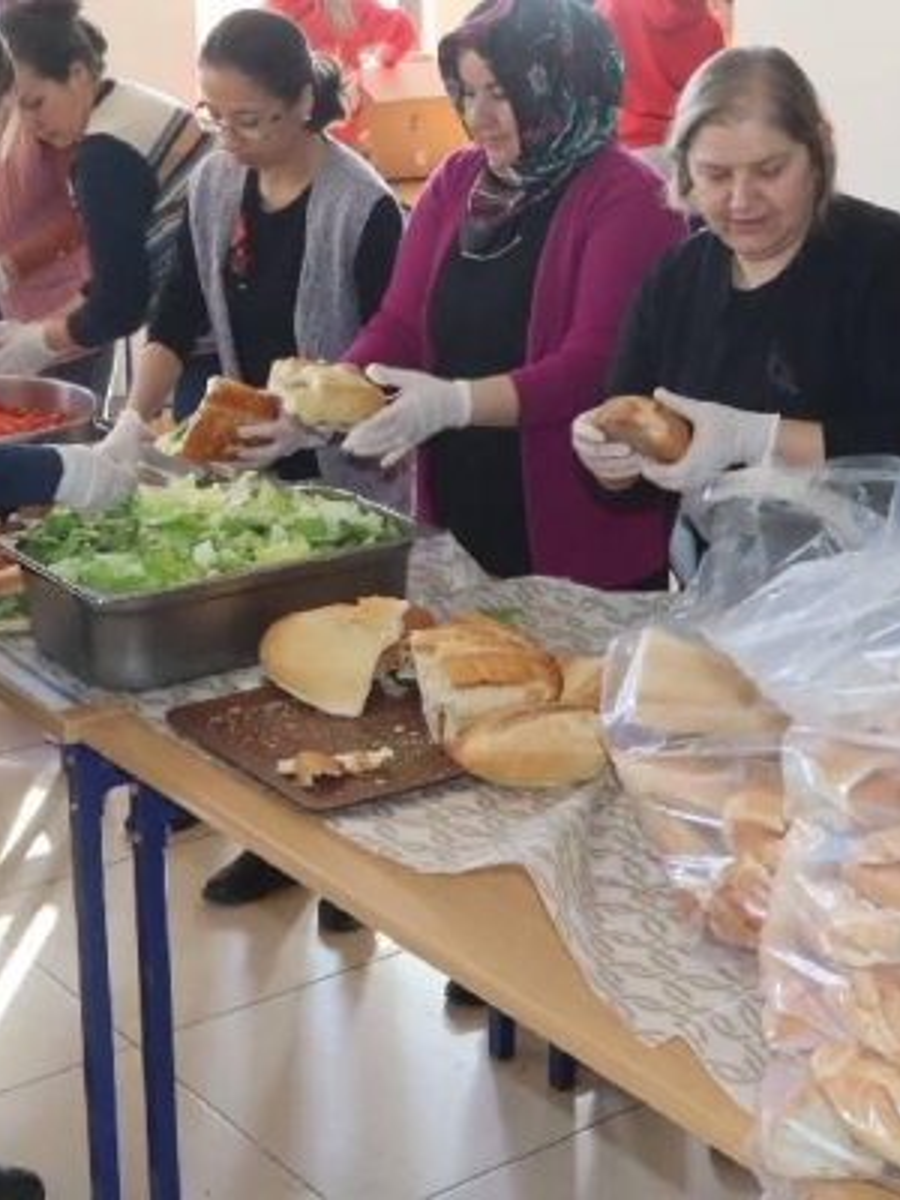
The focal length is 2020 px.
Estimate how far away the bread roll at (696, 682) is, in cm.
159.3
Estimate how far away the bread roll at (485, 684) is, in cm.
186.2
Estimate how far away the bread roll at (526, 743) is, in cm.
178.5
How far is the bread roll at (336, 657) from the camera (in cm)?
198.6
